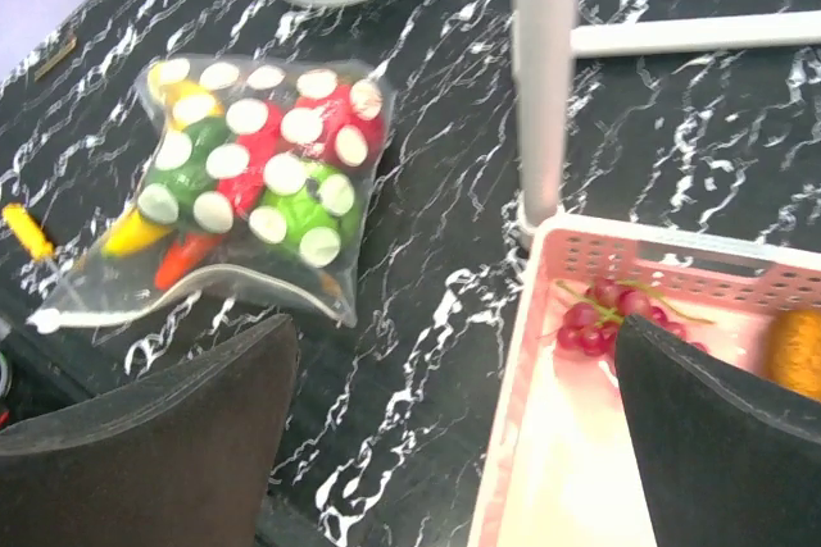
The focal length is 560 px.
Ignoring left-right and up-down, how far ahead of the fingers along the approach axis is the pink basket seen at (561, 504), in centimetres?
2.2 cm.

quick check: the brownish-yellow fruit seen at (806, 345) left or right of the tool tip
Right.

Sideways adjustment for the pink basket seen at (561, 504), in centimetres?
Right by 6.6 cm.

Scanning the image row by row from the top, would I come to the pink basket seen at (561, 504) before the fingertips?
No.

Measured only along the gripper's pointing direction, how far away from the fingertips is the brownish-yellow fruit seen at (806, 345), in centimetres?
7.9 cm.

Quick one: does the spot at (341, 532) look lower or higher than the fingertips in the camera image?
Lower.

